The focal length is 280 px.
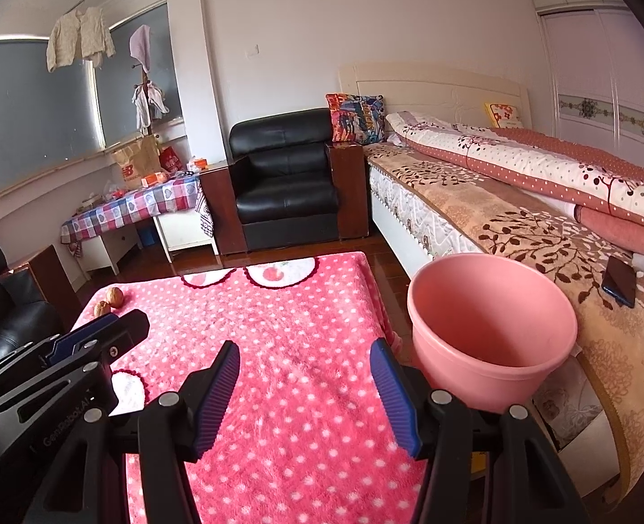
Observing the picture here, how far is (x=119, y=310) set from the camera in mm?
395

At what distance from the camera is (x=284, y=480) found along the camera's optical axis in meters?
0.17

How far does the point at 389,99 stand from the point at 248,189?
3.994 ft

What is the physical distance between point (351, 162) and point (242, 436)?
1.41m

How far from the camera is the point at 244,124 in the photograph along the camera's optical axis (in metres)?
1.83

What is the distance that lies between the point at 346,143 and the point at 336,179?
1.240 feet

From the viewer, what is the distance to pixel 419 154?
4.126ft

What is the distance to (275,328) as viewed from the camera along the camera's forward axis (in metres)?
0.34

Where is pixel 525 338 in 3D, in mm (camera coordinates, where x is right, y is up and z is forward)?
(314, -112, 329)

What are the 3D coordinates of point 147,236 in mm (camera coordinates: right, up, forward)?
(-1485, 238, 2024)

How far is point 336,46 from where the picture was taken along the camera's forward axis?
1635mm

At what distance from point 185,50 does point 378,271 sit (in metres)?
2.14

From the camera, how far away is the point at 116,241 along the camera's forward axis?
1.70 metres

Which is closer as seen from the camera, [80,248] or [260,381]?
[260,381]

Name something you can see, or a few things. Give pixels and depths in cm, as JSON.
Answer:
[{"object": "pink bucket", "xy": [488, 324], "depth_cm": 38.7}, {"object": "bed", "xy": [511, 221], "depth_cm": 49.4}]

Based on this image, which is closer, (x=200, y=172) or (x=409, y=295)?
(x=409, y=295)

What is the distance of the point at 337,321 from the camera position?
1.096 feet
